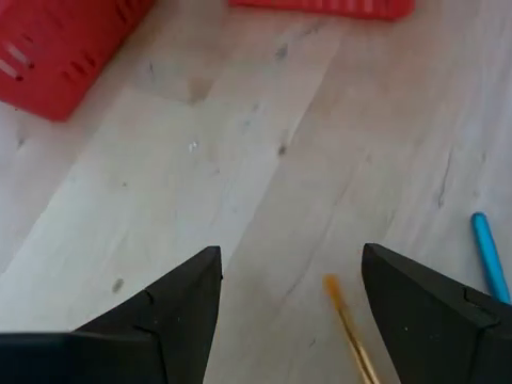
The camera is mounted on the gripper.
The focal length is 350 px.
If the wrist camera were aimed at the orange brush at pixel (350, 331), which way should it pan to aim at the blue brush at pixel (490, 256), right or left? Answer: Right.
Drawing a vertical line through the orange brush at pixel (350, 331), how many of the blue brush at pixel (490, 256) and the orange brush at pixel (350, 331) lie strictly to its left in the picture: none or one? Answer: None.
